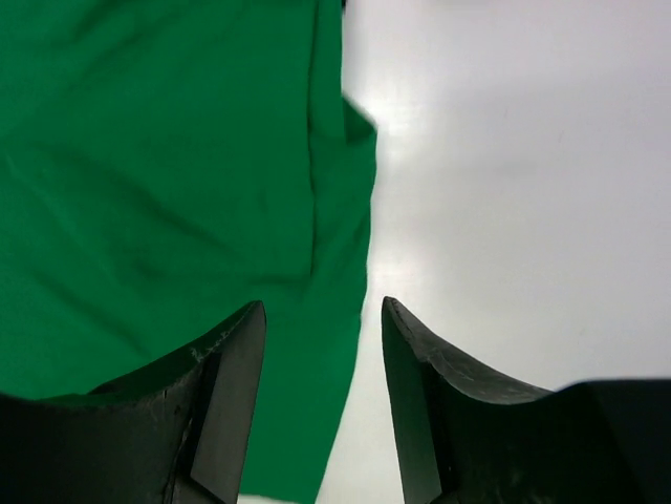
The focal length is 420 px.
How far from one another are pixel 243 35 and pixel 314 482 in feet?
1.034

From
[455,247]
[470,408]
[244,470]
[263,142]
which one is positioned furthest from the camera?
[244,470]

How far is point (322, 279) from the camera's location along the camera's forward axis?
0.894ft

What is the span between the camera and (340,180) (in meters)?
0.256

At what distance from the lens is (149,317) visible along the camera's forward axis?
271 mm

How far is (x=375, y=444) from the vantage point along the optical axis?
31.7 centimetres

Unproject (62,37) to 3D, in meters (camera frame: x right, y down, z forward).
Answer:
(-0.149, -0.118, 0.222)

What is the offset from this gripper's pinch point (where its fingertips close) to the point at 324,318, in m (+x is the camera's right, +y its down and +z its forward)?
(-0.004, 0.024, 0.132)

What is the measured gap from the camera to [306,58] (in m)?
0.235

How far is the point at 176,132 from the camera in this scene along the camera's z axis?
24.1cm

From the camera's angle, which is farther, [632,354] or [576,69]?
[632,354]

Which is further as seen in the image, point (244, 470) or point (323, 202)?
point (244, 470)

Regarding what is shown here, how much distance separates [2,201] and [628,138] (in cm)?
39.4

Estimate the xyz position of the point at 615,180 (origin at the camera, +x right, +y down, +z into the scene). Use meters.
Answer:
(0.187, -0.051, 0.276)

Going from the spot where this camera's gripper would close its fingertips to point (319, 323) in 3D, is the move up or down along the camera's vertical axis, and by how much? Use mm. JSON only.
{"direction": "down", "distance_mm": 27}

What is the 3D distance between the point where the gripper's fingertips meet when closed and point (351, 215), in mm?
122

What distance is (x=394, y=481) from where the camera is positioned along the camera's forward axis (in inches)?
12.95

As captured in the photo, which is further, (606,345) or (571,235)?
(606,345)

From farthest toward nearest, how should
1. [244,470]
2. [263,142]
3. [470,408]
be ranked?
[244,470] > [263,142] > [470,408]

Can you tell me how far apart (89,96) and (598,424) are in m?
0.276

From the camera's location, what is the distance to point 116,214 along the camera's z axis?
250 mm

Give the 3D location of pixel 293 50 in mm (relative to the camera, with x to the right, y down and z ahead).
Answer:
(-25, -116, 234)

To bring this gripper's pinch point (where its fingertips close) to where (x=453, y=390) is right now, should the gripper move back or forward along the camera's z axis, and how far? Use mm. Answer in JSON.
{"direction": "back", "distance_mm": 77}

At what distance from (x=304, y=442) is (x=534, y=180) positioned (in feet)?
0.811

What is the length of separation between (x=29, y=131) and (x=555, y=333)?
0.366 meters

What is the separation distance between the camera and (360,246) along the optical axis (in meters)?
0.269

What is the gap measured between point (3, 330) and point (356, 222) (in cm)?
23.9
